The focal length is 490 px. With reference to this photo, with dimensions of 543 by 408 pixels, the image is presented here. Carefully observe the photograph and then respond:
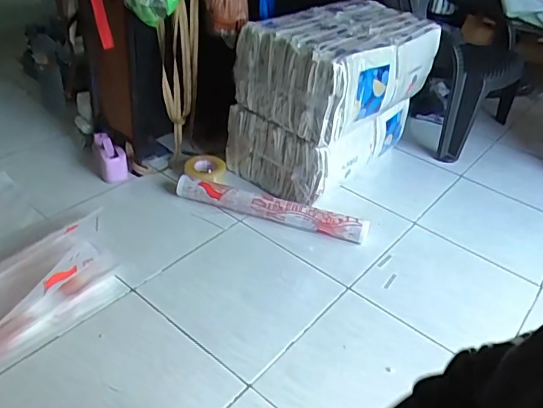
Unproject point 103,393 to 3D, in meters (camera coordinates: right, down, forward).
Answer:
(-0.351, 0.395, 1.021)

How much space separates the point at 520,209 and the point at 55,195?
156.8 centimetres

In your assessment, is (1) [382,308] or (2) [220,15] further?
(2) [220,15]

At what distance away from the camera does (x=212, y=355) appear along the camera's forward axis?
111.4cm

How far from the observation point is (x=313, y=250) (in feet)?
4.692

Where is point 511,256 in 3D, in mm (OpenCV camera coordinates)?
(716, 157, 1457)

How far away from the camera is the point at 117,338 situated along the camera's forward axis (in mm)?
1128

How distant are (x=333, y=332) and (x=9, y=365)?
2.383 ft

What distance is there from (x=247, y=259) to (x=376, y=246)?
382 millimetres

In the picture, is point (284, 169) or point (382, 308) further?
point (284, 169)

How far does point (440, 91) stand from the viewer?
2.183 meters

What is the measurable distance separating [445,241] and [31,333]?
1160mm

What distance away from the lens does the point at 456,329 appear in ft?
4.098

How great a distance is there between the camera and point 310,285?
1.331 metres

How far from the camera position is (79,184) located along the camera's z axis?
64.51 inches

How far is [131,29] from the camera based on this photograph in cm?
139.3

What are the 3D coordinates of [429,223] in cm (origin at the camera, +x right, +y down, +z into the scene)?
(50.3, 6.4, 155.6)

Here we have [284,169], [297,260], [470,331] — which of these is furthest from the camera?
[284,169]

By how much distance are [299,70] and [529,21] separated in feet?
5.412

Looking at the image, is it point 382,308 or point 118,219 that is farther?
point 118,219

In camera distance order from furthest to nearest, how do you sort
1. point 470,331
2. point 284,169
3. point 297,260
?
point 284,169
point 297,260
point 470,331

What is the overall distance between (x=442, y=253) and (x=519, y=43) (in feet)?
3.919

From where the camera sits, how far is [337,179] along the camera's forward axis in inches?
62.96
